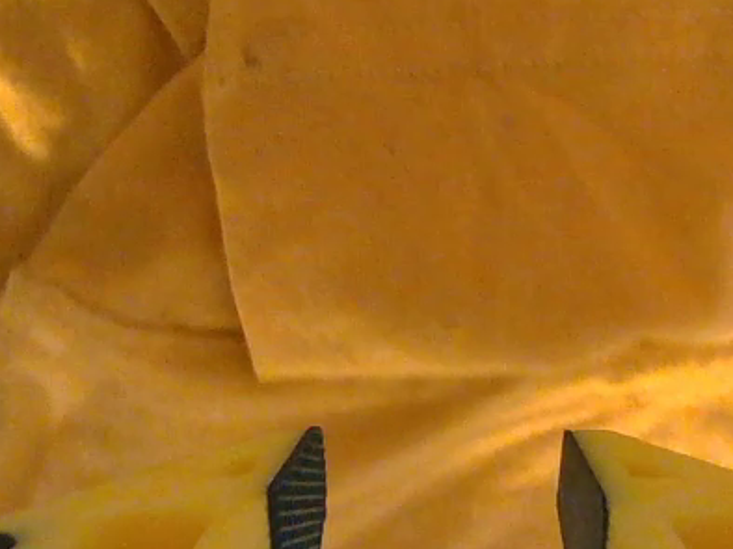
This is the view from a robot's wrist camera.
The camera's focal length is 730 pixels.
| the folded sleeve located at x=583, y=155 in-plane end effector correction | 2.5cm to the right / 1.5cm up |
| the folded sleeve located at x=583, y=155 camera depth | 12.9cm |
